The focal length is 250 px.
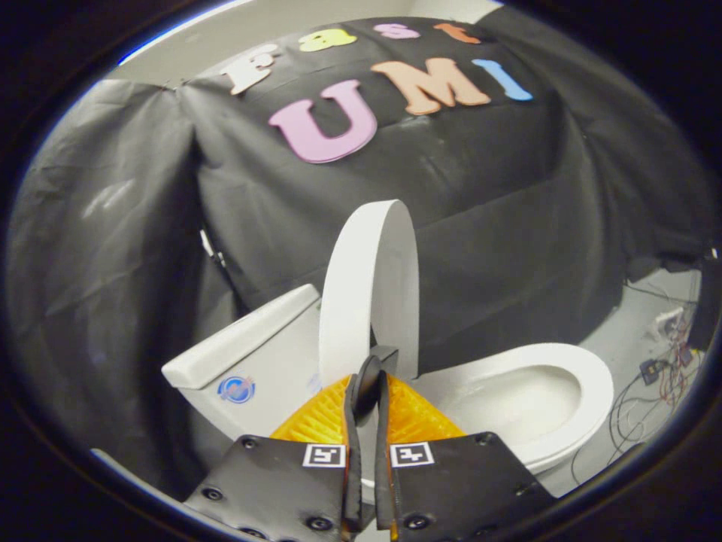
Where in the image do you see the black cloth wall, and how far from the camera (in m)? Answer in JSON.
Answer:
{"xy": [485, 226], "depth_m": 0.657}

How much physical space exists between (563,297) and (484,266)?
1.277 ft

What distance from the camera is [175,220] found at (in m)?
0.533

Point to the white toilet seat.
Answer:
(592, 377)

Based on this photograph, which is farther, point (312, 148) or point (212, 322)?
point (312, 148)

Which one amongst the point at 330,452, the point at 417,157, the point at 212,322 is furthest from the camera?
the point at 417,157

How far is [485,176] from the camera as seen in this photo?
0.629 m

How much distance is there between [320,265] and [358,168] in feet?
1.103

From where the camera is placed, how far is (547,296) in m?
0.676

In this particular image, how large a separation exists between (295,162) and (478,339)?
2.826ft

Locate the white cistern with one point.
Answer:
(242,347)

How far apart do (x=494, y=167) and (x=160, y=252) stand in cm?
97.4

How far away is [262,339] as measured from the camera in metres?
0.284

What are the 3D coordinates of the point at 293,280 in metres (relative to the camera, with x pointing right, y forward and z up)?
(-0.195, 0.695, -0.030)

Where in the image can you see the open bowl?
(523, 402)

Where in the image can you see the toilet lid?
(370, 290)

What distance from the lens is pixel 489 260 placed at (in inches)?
26.42

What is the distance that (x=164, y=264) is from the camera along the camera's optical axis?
46.7 cm

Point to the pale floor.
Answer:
(636, 331)

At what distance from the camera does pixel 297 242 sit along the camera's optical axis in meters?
0.688

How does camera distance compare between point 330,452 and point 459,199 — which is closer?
point 330,452

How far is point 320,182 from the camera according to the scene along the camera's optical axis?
26.31 inches

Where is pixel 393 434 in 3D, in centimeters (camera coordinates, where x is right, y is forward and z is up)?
(1.3, 8.0, -7.8)
